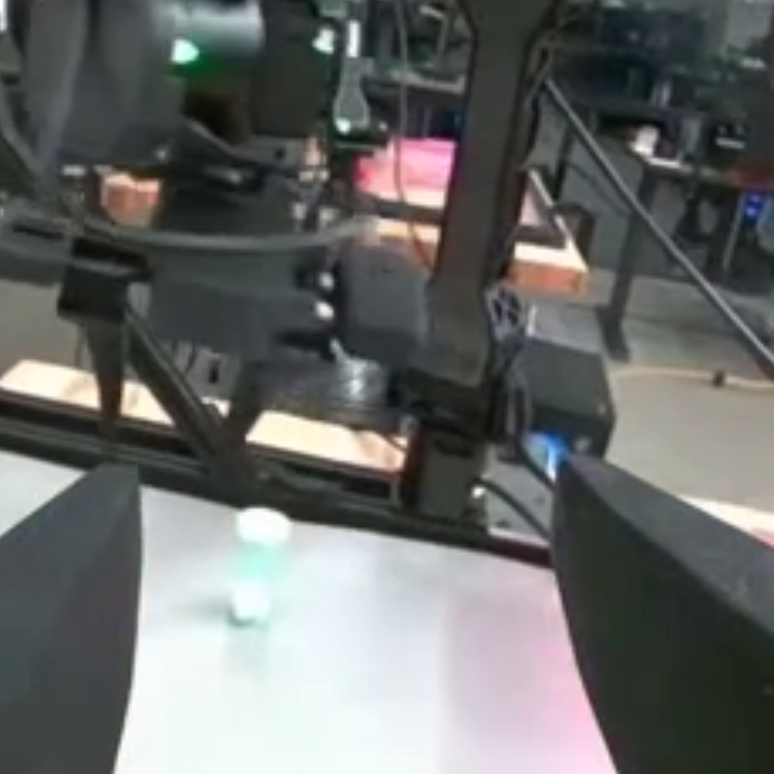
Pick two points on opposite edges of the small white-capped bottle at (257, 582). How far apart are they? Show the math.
True size ≈ 7.0 cm
Opposite edges: (254, 625), (265, 508)
Size in pixels = √((265 - 254)² + (625 - 508)²) = 118 px
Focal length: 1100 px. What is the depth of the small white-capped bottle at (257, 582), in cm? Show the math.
Distance = focal length × true size / size in pixels = 1100 × 7.0 / 118 = 65.3 cm
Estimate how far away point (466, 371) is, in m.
0.67
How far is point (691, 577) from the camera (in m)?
0.08
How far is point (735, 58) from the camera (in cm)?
346.5
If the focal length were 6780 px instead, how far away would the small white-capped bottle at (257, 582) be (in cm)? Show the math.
Distance = focal length × true size / size in pixels = 6780 × 7.0 / 118 = 402.2 cm
